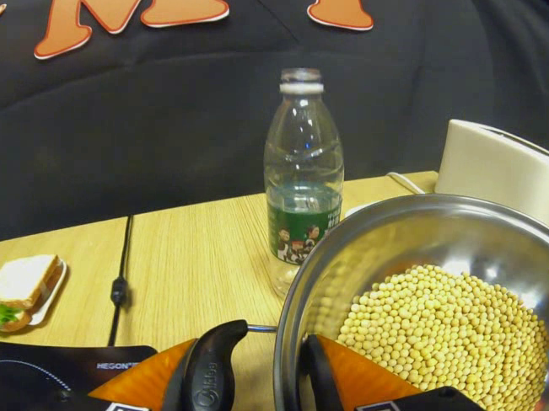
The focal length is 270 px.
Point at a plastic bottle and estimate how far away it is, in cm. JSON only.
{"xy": [304, 150], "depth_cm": 16.5}
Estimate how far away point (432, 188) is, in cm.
41.7
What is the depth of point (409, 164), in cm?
53.3
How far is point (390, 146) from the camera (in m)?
0.49
